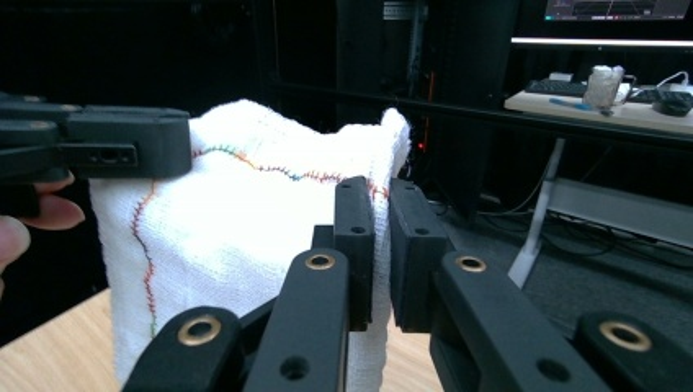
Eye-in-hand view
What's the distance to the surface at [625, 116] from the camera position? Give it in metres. Around 0.89 meters.
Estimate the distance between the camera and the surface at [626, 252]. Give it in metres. Around 1.60 meters.
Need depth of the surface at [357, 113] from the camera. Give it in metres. Around 1.43 meters.
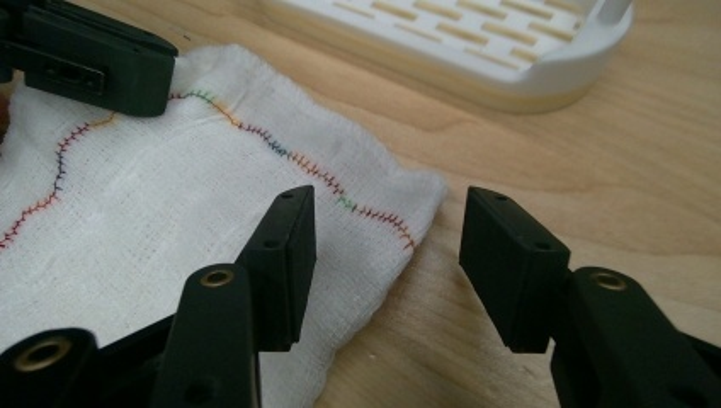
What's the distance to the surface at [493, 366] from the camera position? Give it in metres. Around 0.10 meters.
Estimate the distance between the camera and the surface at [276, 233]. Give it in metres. Around 0.07 meters.
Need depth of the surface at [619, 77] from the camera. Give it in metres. Around 0.15 meters.
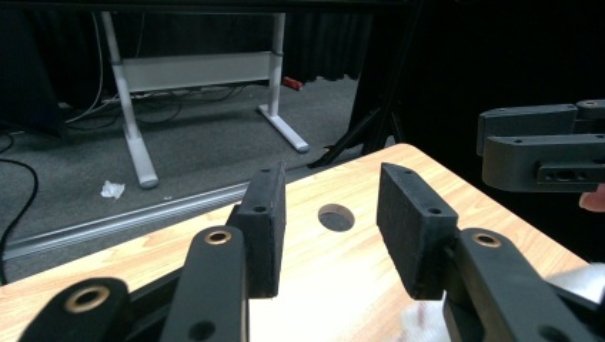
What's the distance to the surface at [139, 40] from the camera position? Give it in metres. Around 1.51 meters.
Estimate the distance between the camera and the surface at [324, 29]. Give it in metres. Around 2.17 meters.
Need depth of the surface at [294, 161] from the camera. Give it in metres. Around 1.54 meters.
